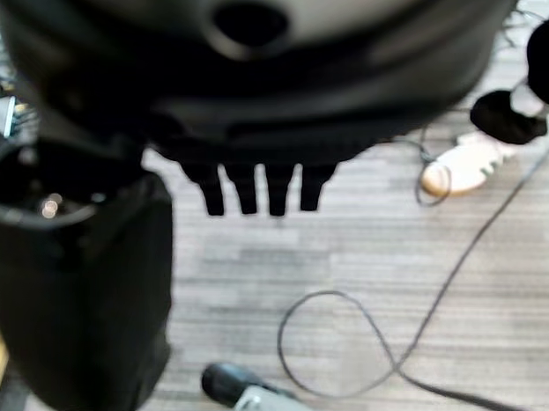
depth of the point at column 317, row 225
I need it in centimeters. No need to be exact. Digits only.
59

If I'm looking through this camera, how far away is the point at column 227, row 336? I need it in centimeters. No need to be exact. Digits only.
51

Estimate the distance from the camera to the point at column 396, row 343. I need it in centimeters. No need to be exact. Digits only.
48

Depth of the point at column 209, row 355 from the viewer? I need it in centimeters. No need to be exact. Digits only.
50

